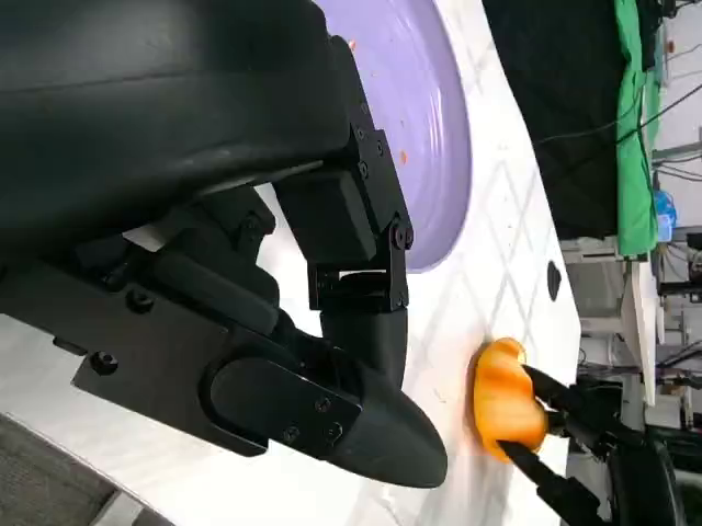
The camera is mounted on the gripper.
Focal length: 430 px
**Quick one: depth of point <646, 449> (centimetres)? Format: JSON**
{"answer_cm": 32.5}

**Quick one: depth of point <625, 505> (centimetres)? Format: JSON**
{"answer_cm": 30.7}

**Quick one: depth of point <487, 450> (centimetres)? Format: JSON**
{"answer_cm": 39.4}

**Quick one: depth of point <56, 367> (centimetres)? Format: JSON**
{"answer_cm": 13.1}

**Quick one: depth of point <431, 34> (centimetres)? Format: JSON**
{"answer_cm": 31.5}

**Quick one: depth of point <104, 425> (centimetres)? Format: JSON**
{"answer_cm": 14.1}

